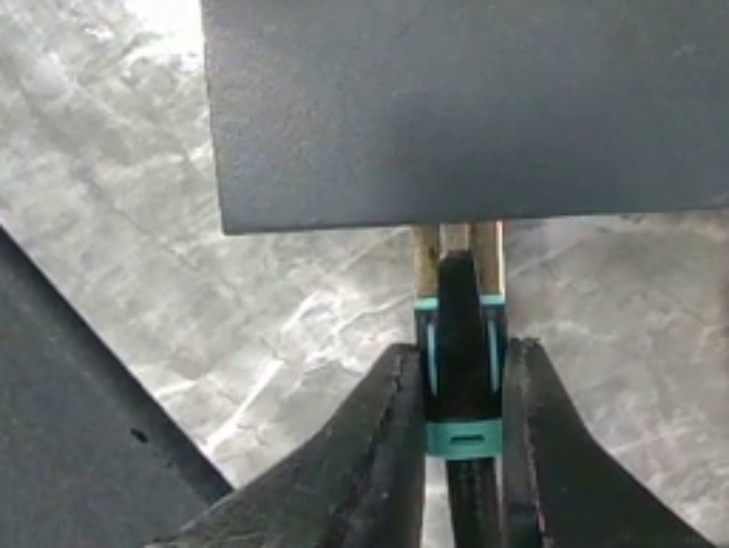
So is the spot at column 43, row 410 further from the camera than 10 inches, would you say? no
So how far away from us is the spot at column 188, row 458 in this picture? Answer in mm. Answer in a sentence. Seen from the camera, the spot at column 188, row 458 lies at a depth of 168 millimeters.
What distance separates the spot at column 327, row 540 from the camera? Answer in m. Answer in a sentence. The z-distance from the camera to the spot at column 327, row 540 is 0.084 meters.
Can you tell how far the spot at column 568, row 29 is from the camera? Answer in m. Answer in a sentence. Along the camera's viewing axis, the spot at column 568, row 29 is 0.120 meters out.
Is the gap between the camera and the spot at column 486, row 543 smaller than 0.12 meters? no
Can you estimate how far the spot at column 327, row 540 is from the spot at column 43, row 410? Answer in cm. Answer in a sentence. The 3D distance between the spot at column 43, row 410 and the spot at column 327, row 540 comes to 9.3 centimeters.
